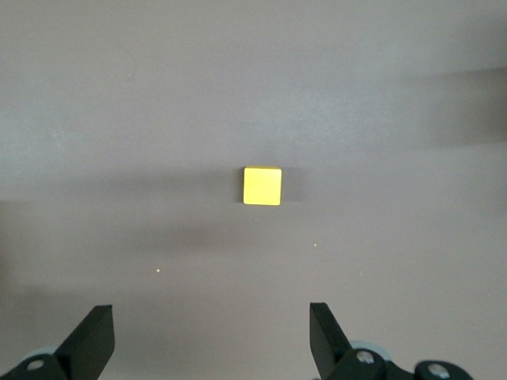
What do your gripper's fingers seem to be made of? Black plastic, it seems.
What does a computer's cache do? It keeps recently or often used data close at hand so it can be fetched faster.
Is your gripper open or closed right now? It's open.
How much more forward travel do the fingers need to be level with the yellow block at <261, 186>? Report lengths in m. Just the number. 0.294
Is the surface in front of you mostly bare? Yes, mostly bare.
